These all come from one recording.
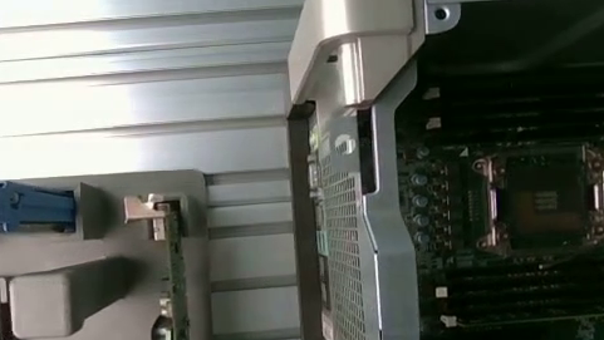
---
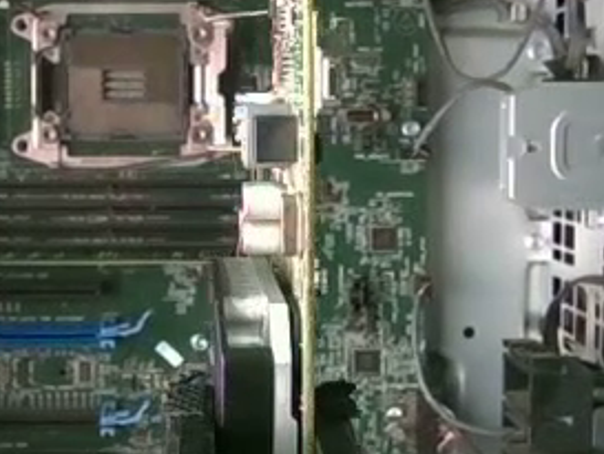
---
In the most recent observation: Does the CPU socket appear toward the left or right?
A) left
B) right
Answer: A) left
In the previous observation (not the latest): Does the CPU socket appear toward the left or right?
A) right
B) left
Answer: A) right
